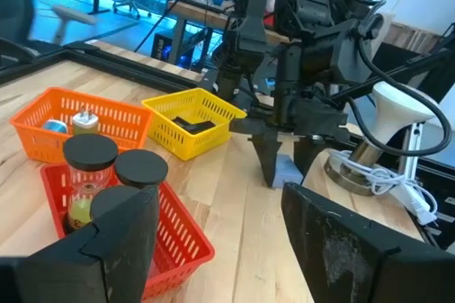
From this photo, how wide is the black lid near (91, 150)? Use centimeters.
4.3 centimetres

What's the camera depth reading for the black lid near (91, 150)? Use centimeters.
24.9 centimetres

